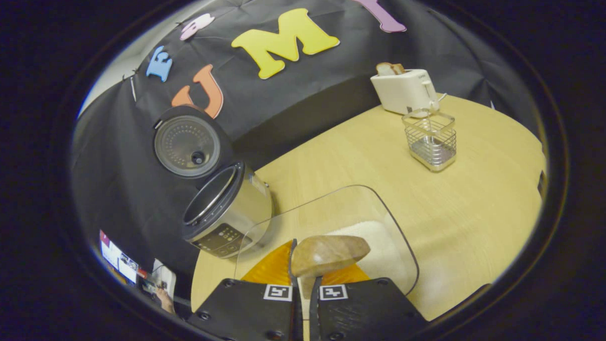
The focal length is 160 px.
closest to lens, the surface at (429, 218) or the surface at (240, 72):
The surface at (429, 218).
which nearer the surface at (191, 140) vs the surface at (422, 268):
The surface at (422, 268).
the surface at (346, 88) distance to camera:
578 millimetres.
